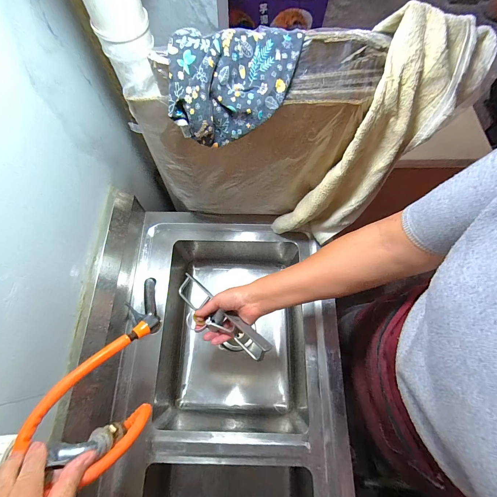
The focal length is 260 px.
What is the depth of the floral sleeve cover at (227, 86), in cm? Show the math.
Opposite edges: (166, 55), (300, 55)
Real size ≈ 17.3 cm
Size in pixels = 300 - 166 = 134 px
Distance from the camera = focal length · real size / size in pixels = 260 · 17.3 / 134 = 33.6 cm
